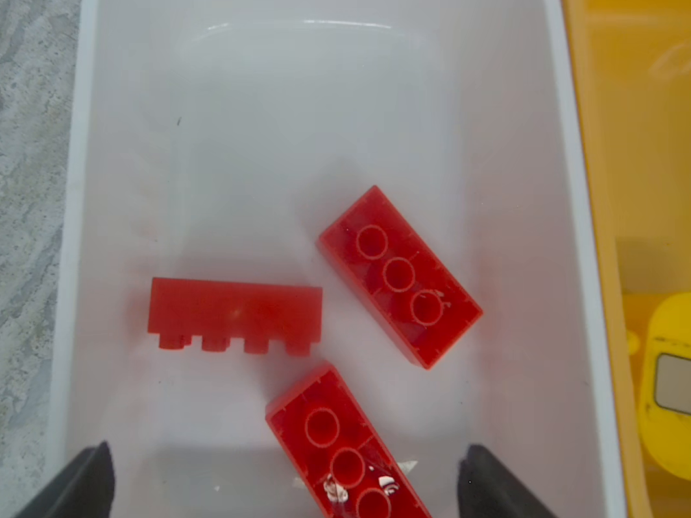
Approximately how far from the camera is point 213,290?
0.159m

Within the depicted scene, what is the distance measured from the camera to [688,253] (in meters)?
0.229

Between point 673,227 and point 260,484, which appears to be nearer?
point 260,484

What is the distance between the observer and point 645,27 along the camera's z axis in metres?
0.235

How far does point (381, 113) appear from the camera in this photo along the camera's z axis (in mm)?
207

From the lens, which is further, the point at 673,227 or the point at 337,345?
the point at 673,227

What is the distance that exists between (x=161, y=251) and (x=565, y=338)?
15.6 centimetres

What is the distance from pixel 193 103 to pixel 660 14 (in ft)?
0.773

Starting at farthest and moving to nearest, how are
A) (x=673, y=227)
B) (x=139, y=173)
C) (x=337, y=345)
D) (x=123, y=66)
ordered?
(x=673, y=227) > (x=337, y=345) > (x=139, y=173) > (x=123, y=66)

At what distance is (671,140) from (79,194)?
265mm

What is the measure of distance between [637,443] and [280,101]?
0.174 m

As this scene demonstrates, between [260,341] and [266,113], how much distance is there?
9.9cm

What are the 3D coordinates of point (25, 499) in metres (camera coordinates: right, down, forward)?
(-0.131, 0.092, 0.170)

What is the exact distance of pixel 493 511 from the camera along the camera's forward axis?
0.086 meters

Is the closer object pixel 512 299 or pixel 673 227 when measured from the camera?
pixel 512 299

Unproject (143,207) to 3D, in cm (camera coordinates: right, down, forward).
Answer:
(-8.6, -2.1, 17.4)

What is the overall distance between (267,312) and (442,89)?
0.425 ft

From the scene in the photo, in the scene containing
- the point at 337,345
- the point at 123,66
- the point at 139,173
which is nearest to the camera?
the point at 123,66

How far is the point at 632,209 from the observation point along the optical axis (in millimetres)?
226

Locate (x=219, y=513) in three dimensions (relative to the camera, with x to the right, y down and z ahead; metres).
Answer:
(-0.053, 0.096, 0.181)

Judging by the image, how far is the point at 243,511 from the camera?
18.3cm

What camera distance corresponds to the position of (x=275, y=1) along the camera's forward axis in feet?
0.622

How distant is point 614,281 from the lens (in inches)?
5.87
